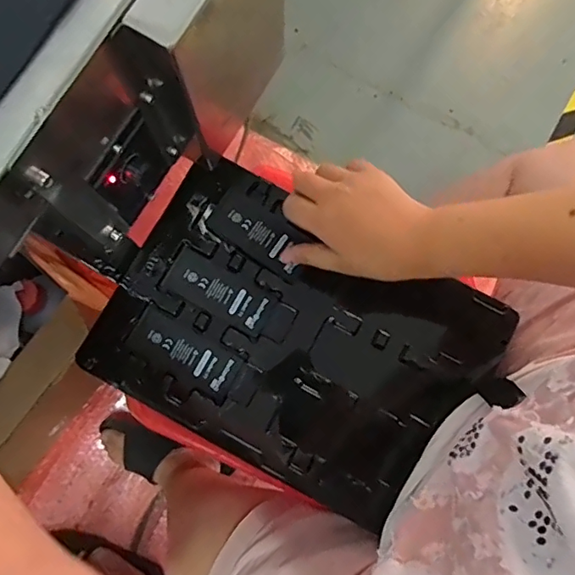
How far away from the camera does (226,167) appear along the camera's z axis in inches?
19.09

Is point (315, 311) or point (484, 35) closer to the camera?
point (315, 311)

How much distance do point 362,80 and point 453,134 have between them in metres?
0.225

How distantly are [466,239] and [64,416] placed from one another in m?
0.799

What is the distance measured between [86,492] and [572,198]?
919mm

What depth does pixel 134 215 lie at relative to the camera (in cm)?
40.6

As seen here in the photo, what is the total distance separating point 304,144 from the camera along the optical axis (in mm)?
1080

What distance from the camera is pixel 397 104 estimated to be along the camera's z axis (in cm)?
110.0

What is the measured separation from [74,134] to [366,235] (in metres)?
0.290

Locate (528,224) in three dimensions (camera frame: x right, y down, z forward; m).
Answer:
(0.158, -0.041, 0.339)

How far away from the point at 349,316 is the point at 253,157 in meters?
0.673

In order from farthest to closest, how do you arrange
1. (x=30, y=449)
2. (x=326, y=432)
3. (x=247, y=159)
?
(x=247, y=159)
(x=30, y=449)
(x=326, y=432)

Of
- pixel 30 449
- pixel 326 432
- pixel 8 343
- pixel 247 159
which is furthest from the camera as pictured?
pixel 247 159

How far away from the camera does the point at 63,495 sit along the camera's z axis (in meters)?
0.923

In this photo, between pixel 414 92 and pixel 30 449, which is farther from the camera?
pixel 414 92

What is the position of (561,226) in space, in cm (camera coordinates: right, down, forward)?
(17.4, -3.9, 32.9)

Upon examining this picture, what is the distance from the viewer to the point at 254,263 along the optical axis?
470 millimetres

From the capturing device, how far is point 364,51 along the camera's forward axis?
1.109 meters

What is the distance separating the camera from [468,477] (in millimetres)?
252

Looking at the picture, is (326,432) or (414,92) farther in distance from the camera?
(414,92)

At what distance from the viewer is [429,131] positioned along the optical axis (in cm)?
109.8

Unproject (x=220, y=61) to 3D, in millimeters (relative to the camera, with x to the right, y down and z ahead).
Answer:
(-143, -480, 1097)

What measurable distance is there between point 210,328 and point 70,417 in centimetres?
58.8
